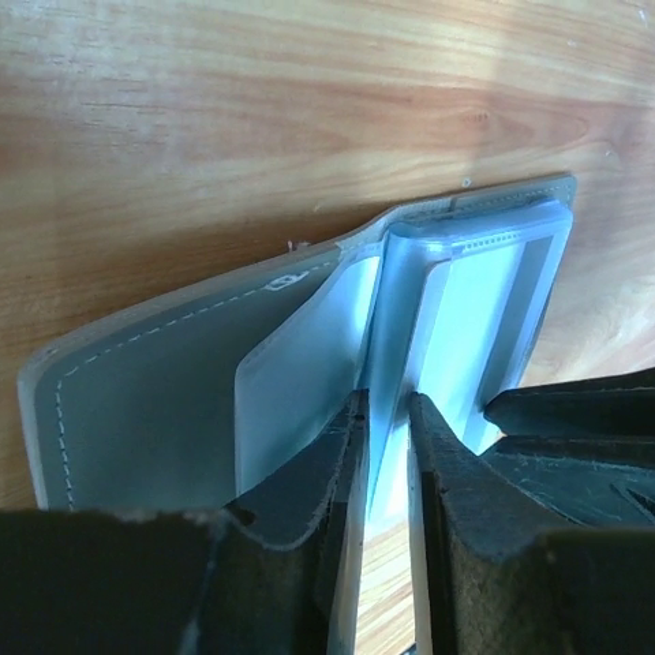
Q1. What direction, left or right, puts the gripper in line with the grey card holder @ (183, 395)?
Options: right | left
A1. left

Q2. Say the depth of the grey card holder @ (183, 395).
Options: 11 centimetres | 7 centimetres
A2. 11 centimetres

